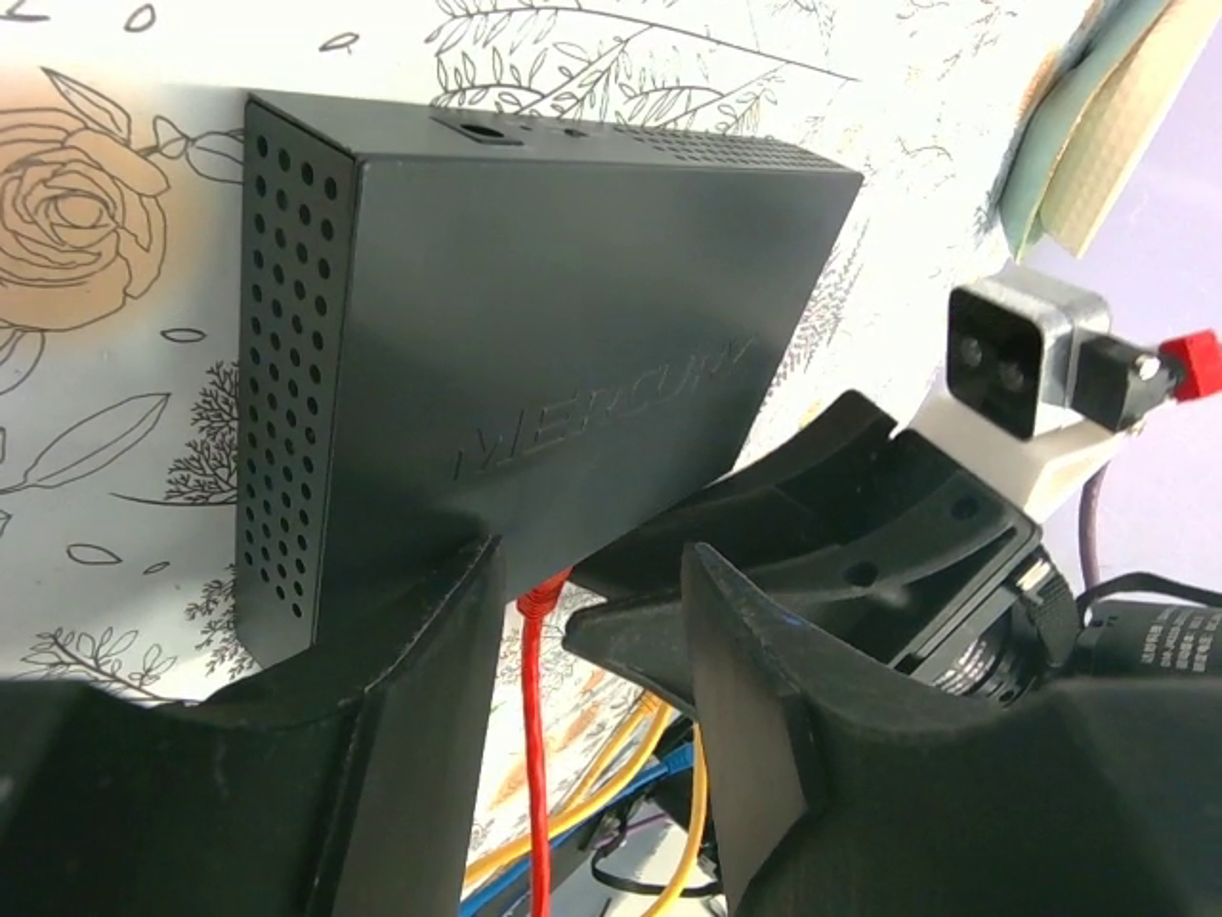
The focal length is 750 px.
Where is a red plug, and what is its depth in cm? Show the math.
Pixel: (1198, 352)
Opposite edges: (1187, 337), (1203, 396)
Apparent span = sqrt((1203 - 1187)**2 + (396 - 337)**2) = 61 px
Physical span ~ 1.6 cm
Depth = focal length * physical span / apparent span = 750 * 1.6 / 61 = 19.7 cm
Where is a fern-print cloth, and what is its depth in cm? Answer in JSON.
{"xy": [909, 90], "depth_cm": 25.9}
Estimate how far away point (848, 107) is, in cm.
22.8
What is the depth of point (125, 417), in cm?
10.4
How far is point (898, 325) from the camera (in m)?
0.436
